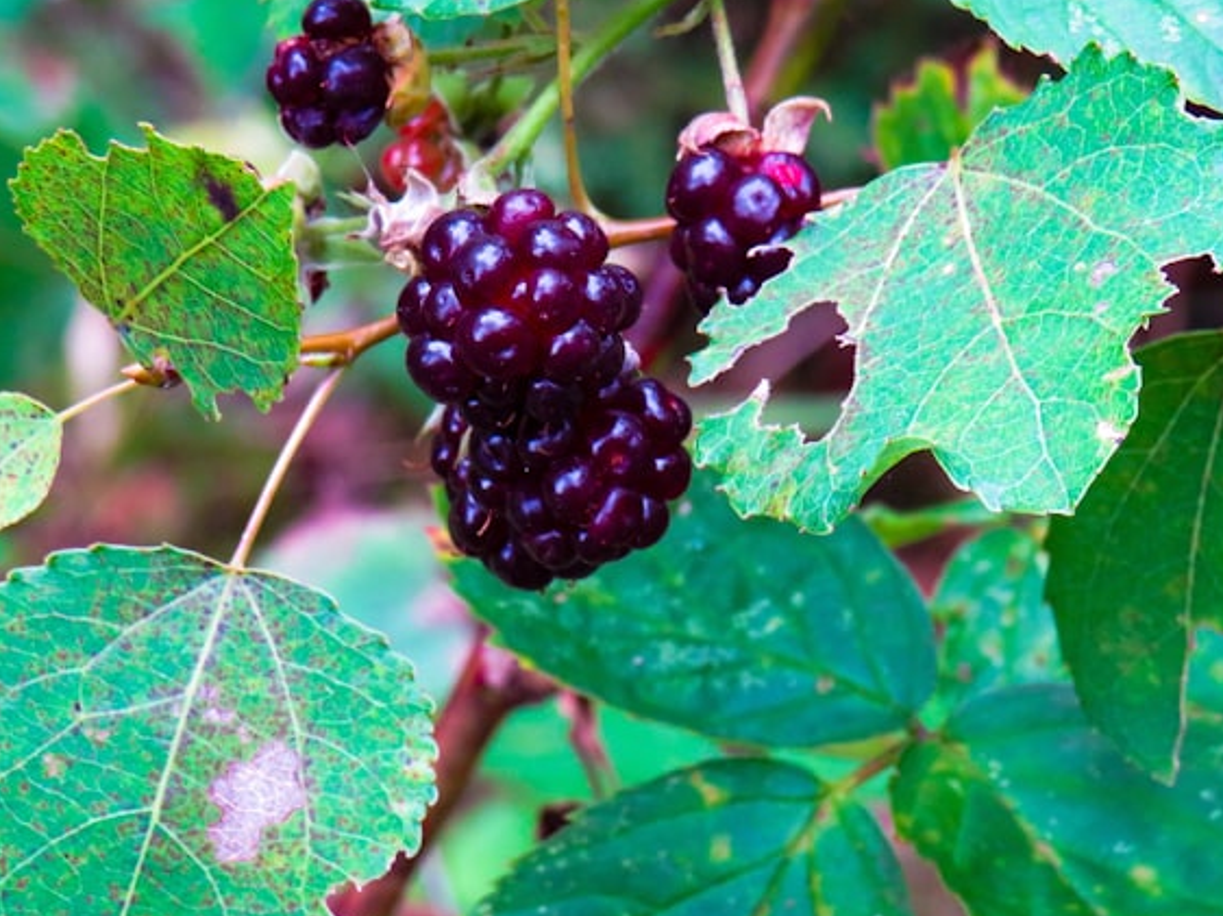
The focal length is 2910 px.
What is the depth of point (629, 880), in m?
0.250
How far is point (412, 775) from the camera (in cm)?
20.4
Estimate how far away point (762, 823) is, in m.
0.255
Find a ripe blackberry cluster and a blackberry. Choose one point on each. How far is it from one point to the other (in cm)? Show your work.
Ripe blackberry cluster: pixel (540, 390), depth: about 20.3 cm
Blackberry: pixel (736, 218), depth: about 20.8 cm
Gap in the image plane: about 1.8 cm
Depth gap = 20.8 - 20.3 = 0.5 cm
Total distance = sqrt(gap in the image plane^2 + depth gap^2) = sqrt(1.8^2 + 0.5^2) = 1.9 cm
